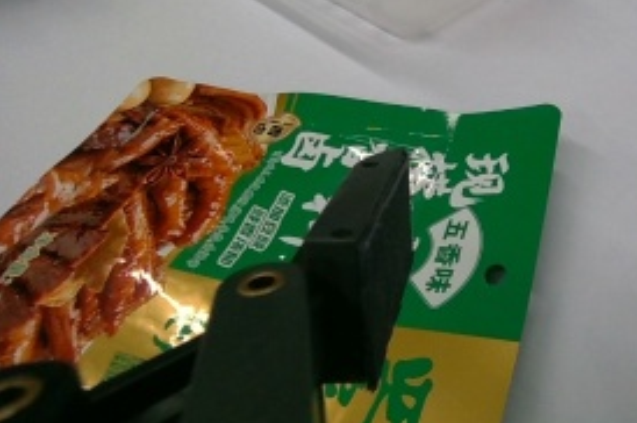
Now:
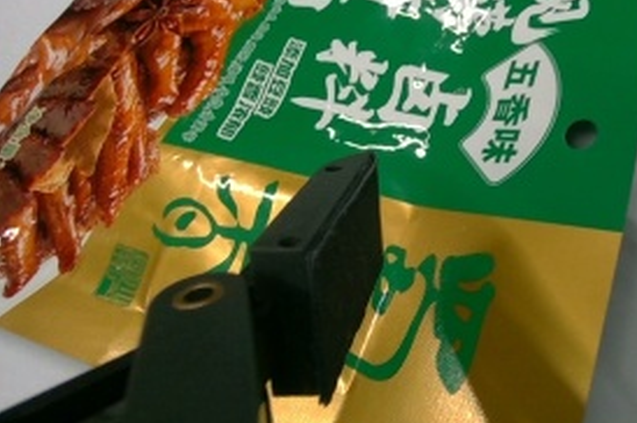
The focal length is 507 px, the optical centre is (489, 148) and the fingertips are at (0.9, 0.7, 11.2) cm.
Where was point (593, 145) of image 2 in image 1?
[503, 282]
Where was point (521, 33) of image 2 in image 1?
[457, 199]
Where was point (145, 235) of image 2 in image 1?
[145, 344]
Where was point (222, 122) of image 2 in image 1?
[221, 252]
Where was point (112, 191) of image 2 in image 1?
[118, 306]
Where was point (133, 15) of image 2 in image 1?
[145, 159]
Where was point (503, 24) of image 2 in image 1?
[444, 191]
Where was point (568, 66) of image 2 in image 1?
[488, 226]
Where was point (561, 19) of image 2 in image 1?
[485, 192]
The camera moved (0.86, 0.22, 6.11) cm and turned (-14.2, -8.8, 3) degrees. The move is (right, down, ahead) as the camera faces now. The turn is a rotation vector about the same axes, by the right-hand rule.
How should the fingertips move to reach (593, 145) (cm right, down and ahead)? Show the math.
In image 1: (503, 282)
Lens distortion: small
Without the rotation = (503, 282) rotated by (14.2, 8.8, -3) degrees = (584, 151)
Shift in x = 584 - 593 = -9 px, too small to triangulate
Estimated depth ~ 11.9 cm
Right of the camera = (x - centre x) * depth / focal length = (593 - 489) * 11.9 / 507 = 2.4 cm
Down from the camera = (y - centre y) * depth / focal length = (145 - 148) * 11.9 / 507 = -0.1 cm
Offset = (right, down, depth) - fingertips = (2.4, -0.1, 11.9) - (0.9, 0.7, 11.2) = (1.5, -0.8, 0.7) cm
Between the fingers? maybe
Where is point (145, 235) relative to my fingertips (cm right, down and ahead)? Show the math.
In image 1: (145, 344)
Lens distortion: small
Without the rotation = (145, 344) rotated by (14.2, 8.8, -3) degrees = (271, 213)
Shift in x = 271 - 145 = 126 px
Pixels from centre = 271 - 489 = -218 px
Depth = (focal length * move right - pixels from centre * move ahead) / shift = (507 * 0.86 - (-218) * 6.11) / 126 = (436.02 - (-1331.98)) / 126 = 1768 / 126 = 14.0 cm
Right of the camera = (x - centre x) * depth / focal length = (145 - 489) * 14.0 / 507 = -9.5 cm
Down from the camera = (y - centre y) * depth / focal length = (235 - 148) * 14.0 / 507 = 2.4 cm
Offset = (right, down, depth) - fingertips = (-9.5, 2.4, 14.0) - (0.9, 0.7, 11.2) = (-10.4, 1.7, 2.8) cm
Between the fingers? no
